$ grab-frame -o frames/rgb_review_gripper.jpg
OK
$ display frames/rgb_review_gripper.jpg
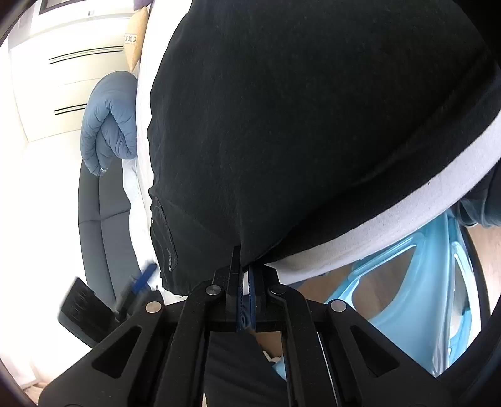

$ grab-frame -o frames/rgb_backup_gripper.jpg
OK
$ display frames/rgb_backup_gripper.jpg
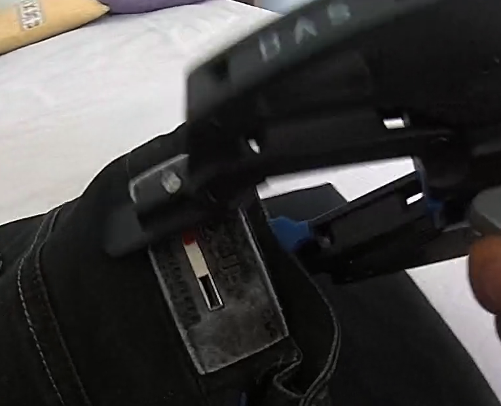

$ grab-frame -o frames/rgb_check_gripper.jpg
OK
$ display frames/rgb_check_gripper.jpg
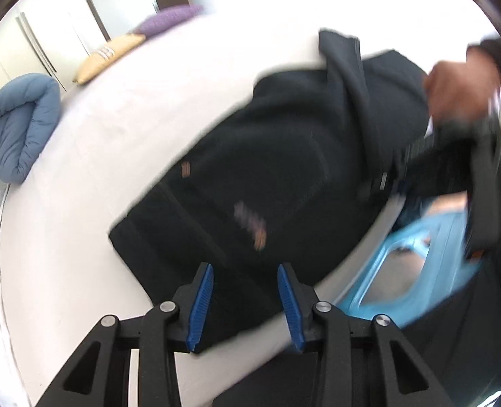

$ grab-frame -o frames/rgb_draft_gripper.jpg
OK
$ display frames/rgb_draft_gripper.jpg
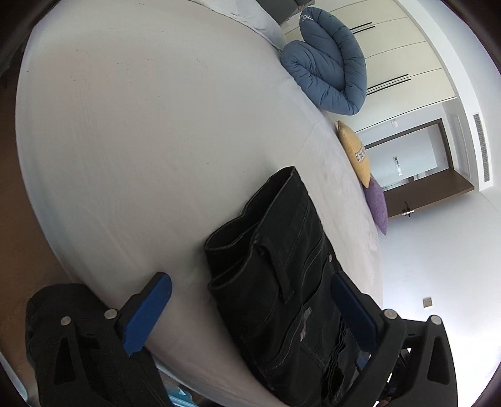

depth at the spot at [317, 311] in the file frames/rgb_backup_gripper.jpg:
12.3cm
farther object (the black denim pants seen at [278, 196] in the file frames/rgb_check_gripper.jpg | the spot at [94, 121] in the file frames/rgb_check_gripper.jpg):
the spot at [94, 121] in the file frames/rgb_check_gripper.jpg
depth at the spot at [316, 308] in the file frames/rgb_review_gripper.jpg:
6.6cm
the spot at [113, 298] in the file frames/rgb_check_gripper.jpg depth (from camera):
19.3cm
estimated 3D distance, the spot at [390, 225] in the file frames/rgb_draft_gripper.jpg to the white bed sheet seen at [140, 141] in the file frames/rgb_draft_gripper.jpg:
266.1cm
